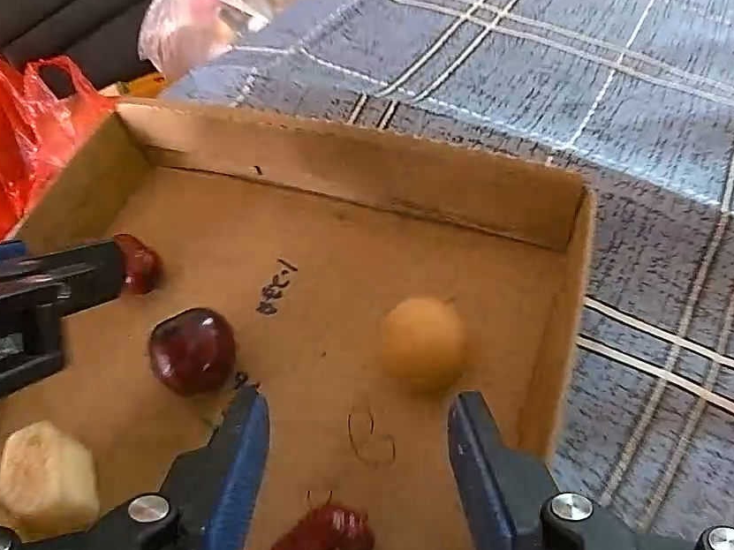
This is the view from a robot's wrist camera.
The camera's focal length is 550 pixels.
Query: Which side edge of the image is the tan round fruit at <420, 336> not nearer to than the round brown fruit at <195, 344>, right or left?
Result: left
Query: In the camera image, which one lacks the other on its left side: the round brown fruit at <195, 344> or the tan round fruit at <420, 336>?
Result: the round brown fruit
